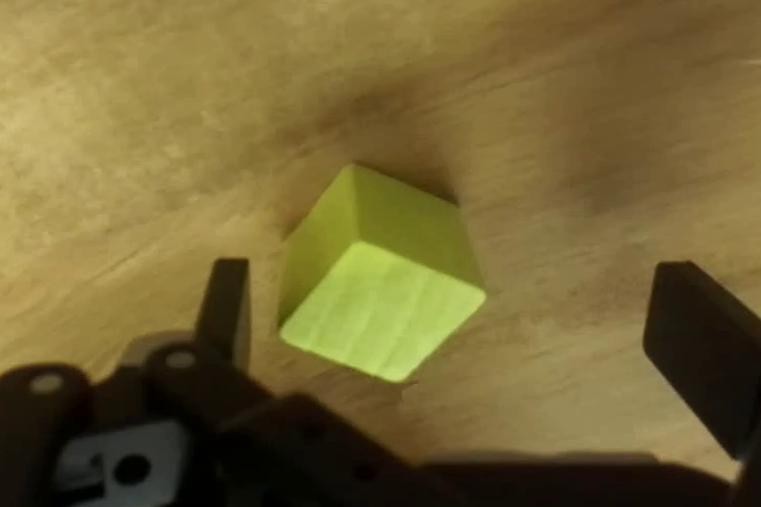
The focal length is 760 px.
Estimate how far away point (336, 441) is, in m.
0.09
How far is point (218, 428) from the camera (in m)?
0.10
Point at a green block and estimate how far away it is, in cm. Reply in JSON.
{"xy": [382, 290], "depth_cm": 15.0}
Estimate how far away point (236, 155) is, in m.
0.17
